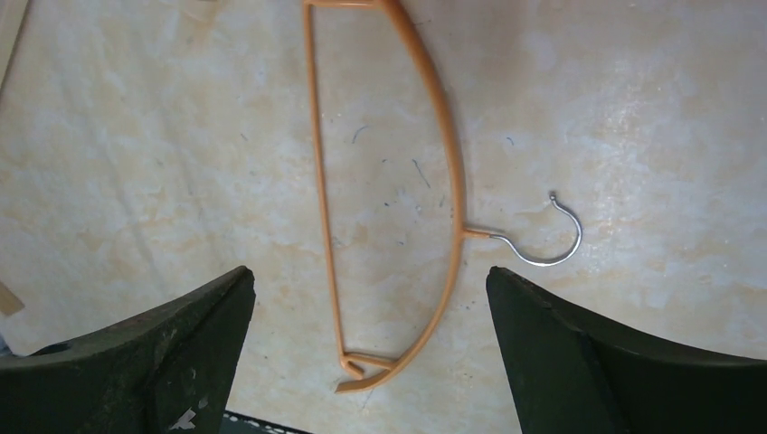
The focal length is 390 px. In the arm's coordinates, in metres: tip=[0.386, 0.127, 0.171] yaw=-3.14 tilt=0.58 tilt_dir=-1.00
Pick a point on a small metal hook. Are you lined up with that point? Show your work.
Small metal hook: pixel (542, 262)
Spot straight below the gripper: (447, 174)
Offset right in the picture ≈ 0.075 m
Offset up in the picture ≈ -0.060 m
Picture right, in the arm's axes = (cos(yaw), sin(yaw)) = (cos(-3.14), sin(-3.14)) = (-1.000, -0.002)
Picture up, in the arm's axes = (-sin(yaw), cos(yaw)) = (0.002, -1.000)
Move = offset right · picture right + offset up · picture up = 0.075 · (-1.000, -0.002) + (-0.060) · (0.002, -1.000) = (-0.075, 0.060) m
Target = tip + move = (0.386, 0.127) + (-0.075, 0.060) = (0.311, 0.187) m
Length of the move = √((-0.075)² + 0.060²) = 0.096 m
Lined up (within 0.02 m)? 0.096 ≥ 0.02, so no
